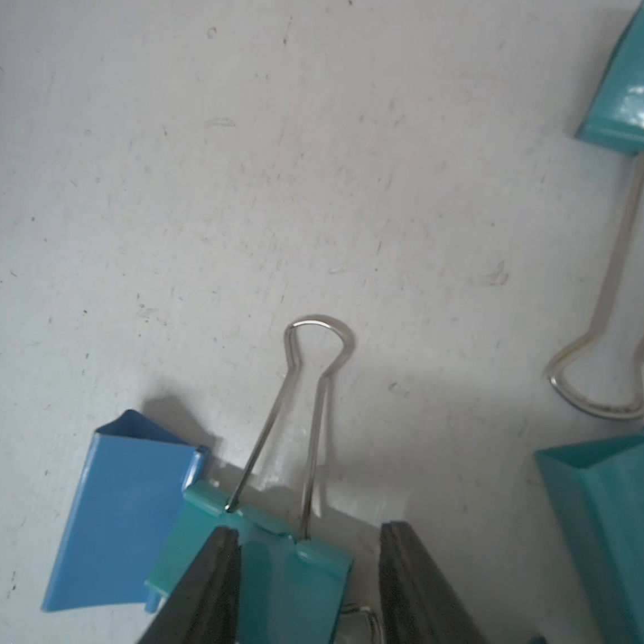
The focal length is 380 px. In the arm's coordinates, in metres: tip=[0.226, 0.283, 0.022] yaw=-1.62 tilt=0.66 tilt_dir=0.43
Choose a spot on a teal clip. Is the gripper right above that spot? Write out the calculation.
Teal clip: pixel (290, 572)
Going straight down, the gripper lands at: (293, 531)
Offset right in the picture ~ 0.000 m
Offset up in the picture ~ -0.008 m
Picture right, in the arm's axes = (cos(yaw), sin(yaw)) = (cos(-1.62), sin(-1.62)) = (-0.049, -0.999)
Picture up, in the arm's axes = (-sin(yaw), cos(yaw)) = (0.999, -0.049)
Move = offset right * picture right + offset up * picture up = 0.000 * (-0.049, -0.999) + (-0.008) * (0.999, -0.049) = (-0.008, 0.000) m
Goal = tip + move = (0.226, 0.283) + (-0.008, 0.000) = (0.218, 0.283) m
Distance to move = sqrt((-0.008)**2 + 0.000**2) = 0.008 m
Lined up (within 0.02 m)? 0.008 < 0.02, so yes
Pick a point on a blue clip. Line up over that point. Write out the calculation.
Blue clip: pixel (121, 518)
Going straight down, the gripper lands at: (293, 531)
Offset right in the picture ~ -0.046 m
Offset up in the picture ~ 0.000 m
Picture right, in the arm's axes = (cos(yaw), sin(yaw)) = (cos(-1.62), sin(-1.62)) = (-0.049, -0.999)
Picture up, in the arm's axes = (-sin(yaw), cos(yaw)) = (0.999, -0.049)
Move = offset right * picture right + offset up * picture up = -0.046 * (-0.049, -0.999) + 0.000 * (0.999, -0.049) = (0.002, 0.046) m
Goal = tip + move = (0.226, 0.283) + (0.002, 0.046) = (0.228, 0.329) m
Distance to move = sqrt(0.002**2 + 0.046**2) = 0.046 m
Already lined up (within 0.02 m)? 0.046 >= 0.02, so no
